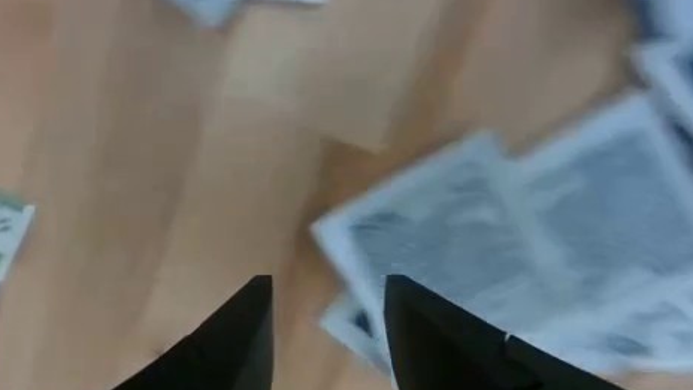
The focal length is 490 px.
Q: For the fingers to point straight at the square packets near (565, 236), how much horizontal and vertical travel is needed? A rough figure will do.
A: right by 6 cm / up by 1 cm
